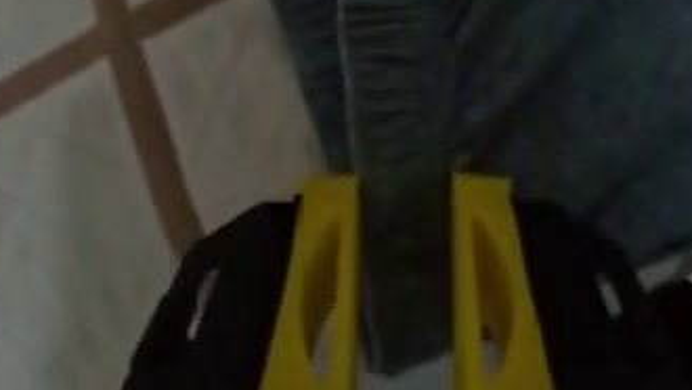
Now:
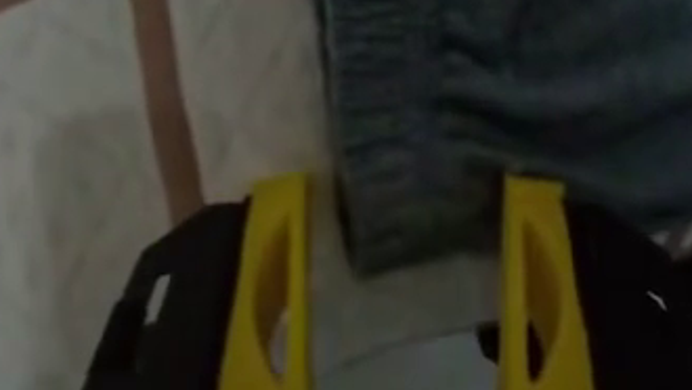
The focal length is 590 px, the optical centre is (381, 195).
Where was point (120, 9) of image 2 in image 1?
[111, 109]
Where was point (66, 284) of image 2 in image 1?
[104, 382]
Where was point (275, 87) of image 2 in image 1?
[281, 173]
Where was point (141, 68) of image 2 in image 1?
[144, 168]
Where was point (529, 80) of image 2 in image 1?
[535, 138]
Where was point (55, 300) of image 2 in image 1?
out of view
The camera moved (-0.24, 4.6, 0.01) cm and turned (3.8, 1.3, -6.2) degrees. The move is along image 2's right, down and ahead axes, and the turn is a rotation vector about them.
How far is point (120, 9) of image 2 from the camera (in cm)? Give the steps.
Match in image 1: (111, 109)
Lens distortion: too large to triangulate
Depth by eye ≈ 22.9 cm
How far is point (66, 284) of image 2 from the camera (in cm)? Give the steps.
Match in image 1: (104, 382)
Lens distortion: too large to triangulate
Depth by eye ≈ 22.8 cm
